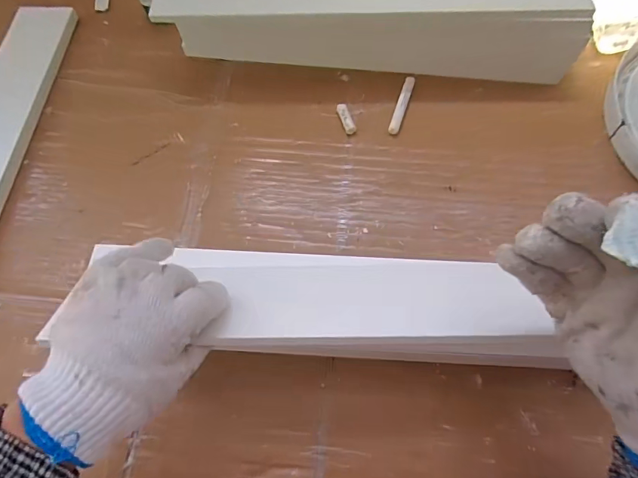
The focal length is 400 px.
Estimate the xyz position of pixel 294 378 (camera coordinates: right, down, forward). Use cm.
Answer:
(-2.4, 13.8, 40.4)

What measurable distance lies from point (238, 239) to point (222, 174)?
9.2 centimetres

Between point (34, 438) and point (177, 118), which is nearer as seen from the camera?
point (34, 438)

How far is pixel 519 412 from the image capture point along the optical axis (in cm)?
38.6

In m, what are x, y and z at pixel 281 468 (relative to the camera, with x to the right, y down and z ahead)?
(-0.035, 0.212, 0.378)

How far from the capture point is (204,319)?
285 mm

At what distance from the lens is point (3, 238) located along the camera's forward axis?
0.477 meters

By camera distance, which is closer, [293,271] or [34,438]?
[34,438]

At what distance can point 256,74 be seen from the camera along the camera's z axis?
0.560 metres

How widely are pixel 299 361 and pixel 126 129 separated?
375 millimetres

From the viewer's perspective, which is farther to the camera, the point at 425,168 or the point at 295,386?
the point at 425,168

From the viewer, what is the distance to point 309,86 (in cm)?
54.7

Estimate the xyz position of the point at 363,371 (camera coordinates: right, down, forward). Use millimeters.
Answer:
(44, 133, 408)

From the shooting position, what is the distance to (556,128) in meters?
0.512

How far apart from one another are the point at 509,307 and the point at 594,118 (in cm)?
36.5

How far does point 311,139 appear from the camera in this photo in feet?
1.711

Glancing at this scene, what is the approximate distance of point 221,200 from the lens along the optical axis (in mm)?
488

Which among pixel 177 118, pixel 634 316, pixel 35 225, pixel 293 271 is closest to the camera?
pixel 634 316

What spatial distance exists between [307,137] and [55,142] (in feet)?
1.066

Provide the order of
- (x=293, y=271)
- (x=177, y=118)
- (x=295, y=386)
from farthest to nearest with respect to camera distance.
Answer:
(x=177, y=118)
(x=295, y=386)
(x=293, y=271)

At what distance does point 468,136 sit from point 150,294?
41.9cm

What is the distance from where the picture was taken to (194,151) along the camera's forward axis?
519mm

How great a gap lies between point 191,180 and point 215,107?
0.116 metres
